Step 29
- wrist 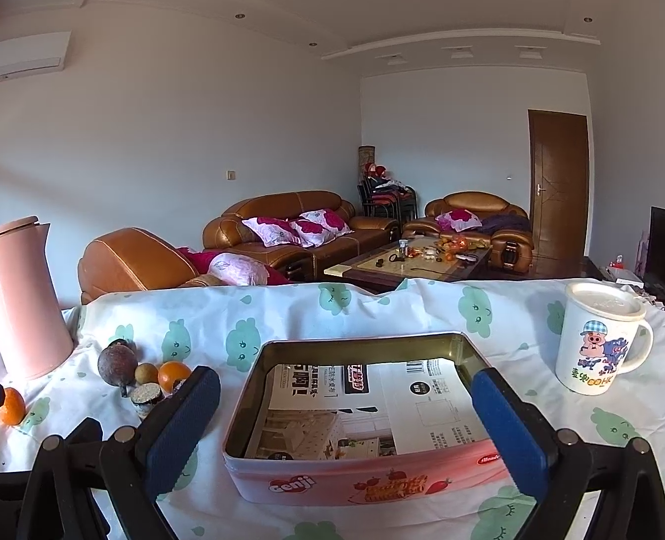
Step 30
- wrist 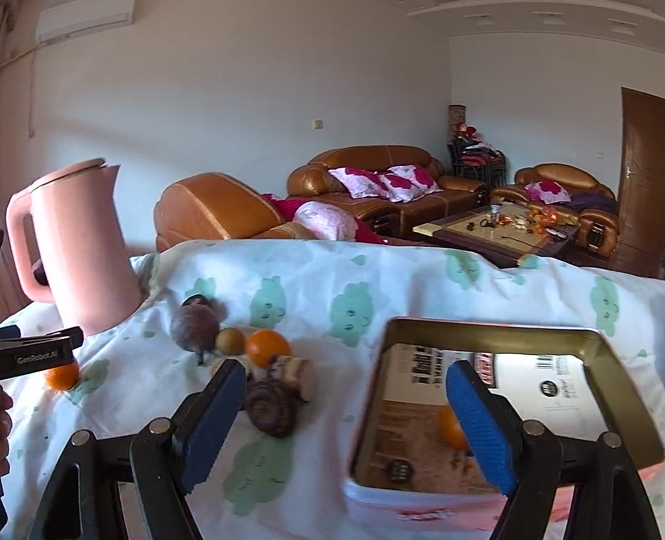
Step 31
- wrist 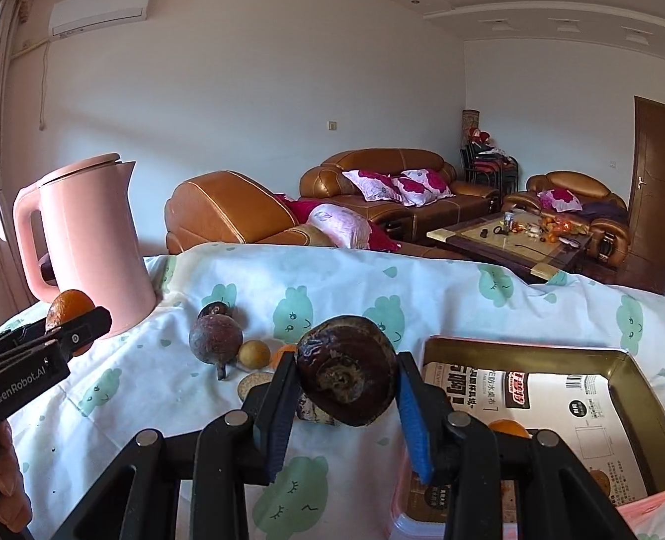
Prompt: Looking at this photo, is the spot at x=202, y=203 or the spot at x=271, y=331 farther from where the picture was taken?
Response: The spot at x=202, y=203.

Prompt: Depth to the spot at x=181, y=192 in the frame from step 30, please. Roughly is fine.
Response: 128cm.

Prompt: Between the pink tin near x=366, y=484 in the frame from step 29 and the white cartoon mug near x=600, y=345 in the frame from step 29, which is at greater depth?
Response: The white cartoon mug.

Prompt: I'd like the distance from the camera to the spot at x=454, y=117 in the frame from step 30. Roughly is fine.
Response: 400cm.

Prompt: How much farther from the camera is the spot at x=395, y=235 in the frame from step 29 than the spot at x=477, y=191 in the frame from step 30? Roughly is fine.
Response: 57cm.

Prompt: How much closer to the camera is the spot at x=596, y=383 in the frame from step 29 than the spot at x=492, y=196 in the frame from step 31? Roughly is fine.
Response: 293cm.

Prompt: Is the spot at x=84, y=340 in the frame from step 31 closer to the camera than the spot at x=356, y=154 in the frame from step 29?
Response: Yes.

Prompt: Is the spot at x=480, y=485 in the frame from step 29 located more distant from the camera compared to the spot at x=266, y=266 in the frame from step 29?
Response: No.

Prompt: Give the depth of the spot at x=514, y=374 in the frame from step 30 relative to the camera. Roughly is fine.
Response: 22cm.

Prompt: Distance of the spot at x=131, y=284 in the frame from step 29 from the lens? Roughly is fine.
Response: 106cm.

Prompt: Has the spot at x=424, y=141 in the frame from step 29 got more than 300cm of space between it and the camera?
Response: Yes.

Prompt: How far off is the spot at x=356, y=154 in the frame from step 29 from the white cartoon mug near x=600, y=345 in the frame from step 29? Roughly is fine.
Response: 473cm.

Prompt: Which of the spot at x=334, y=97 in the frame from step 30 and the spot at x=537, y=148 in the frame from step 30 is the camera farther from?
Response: The spot at x=537, y=148 in the frame from step 30.

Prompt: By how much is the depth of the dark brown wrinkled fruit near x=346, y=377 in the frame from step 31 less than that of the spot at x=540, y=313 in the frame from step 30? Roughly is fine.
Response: 14cm.

